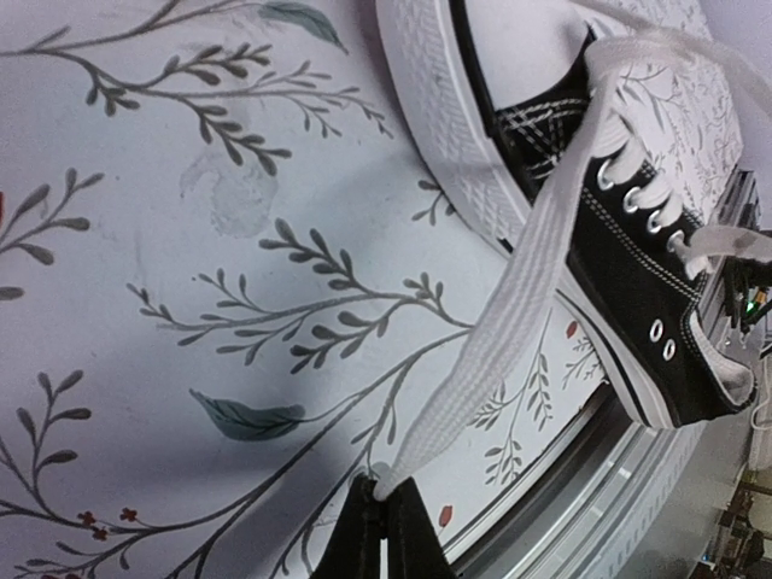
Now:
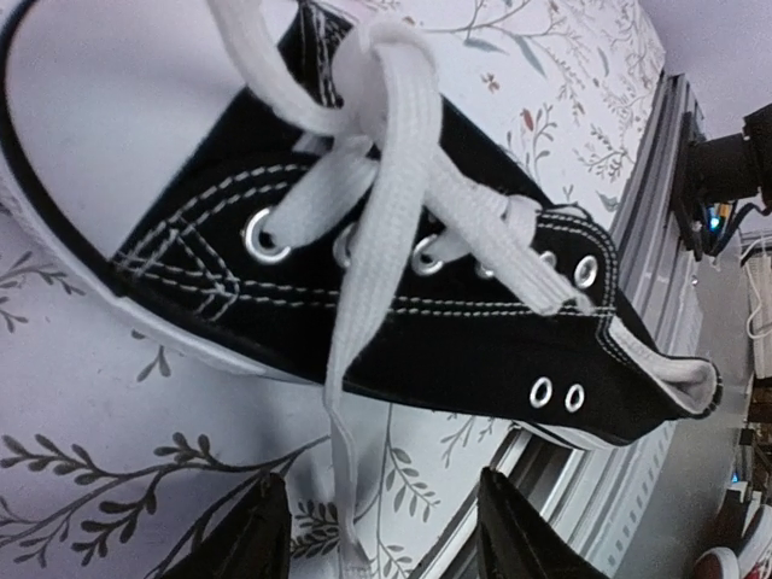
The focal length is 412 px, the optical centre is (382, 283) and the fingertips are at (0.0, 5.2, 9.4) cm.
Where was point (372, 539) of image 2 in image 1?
[507, 429]
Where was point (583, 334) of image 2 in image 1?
[675, 312]
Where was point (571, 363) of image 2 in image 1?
[672, 322]
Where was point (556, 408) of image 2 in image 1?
[659, 350]
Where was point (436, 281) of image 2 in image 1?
[627, 220]
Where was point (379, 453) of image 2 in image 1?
[533, 354]
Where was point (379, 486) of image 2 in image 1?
[525, 382]
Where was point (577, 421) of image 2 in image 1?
[663, 373]
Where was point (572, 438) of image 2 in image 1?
[644, 399]
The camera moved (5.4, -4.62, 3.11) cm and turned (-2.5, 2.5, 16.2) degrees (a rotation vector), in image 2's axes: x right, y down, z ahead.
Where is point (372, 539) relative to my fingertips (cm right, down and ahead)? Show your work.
Match in image 1: (507, 429)
Lens distortion: too large to triangulate
Estimated depth ≈ 11.0 cm
Right of the camera ≈ -0.3 cm
Down from the camera ≈ 7.9 cm
From the fingertips = (right, down, depth) - fingertips = (-0.3, 7.9, 11.0) - (0.0, 5.2, 9.4) = (-0.3, 2.7, 1.6) cm
Would closing now pinch that exact spot? no
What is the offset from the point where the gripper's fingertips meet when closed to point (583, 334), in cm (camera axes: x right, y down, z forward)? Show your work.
Match in image 1: (675, 312)
Lens distortion: too large to triangulate
Estimated depth ≈ 11.7 cm
Right of the camera ≈ 6.2 cm
Down from the camera ≈ 1.6 cm
From the fingertips = (right, down, depth) - fingertips = (6.2, 1.6, 11.7) - (0.0, 5.2, 9.4) = (6.2, -3.6, 2.3) cm
Would closing now pinch that exact spot? no
